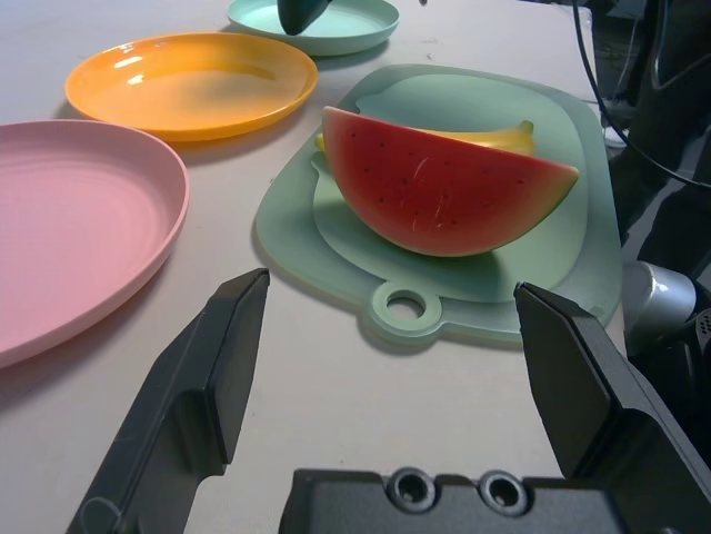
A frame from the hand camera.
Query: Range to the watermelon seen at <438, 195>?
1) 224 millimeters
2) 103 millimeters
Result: 1
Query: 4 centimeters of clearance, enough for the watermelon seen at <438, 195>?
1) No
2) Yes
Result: 1
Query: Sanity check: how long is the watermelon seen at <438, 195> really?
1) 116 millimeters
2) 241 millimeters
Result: 1
